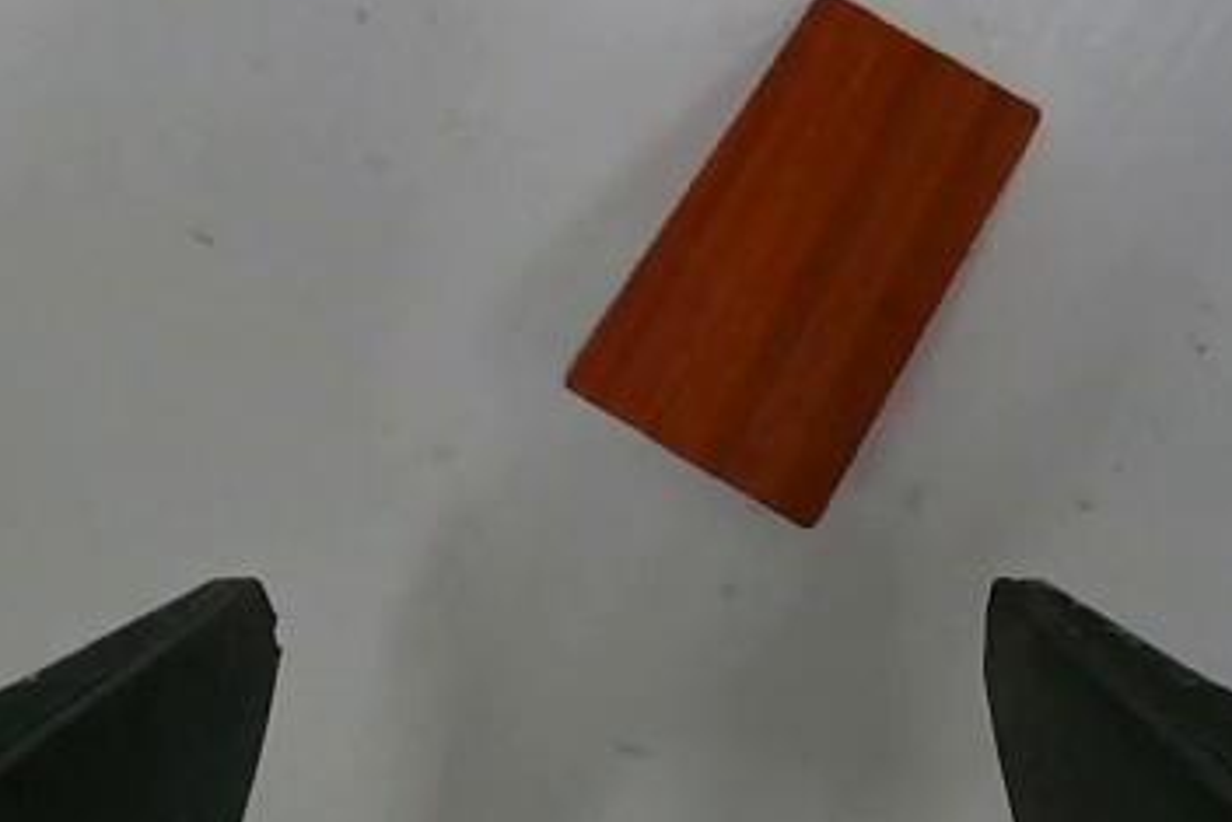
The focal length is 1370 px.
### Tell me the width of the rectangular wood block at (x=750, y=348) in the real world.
roughly 1.1 inches

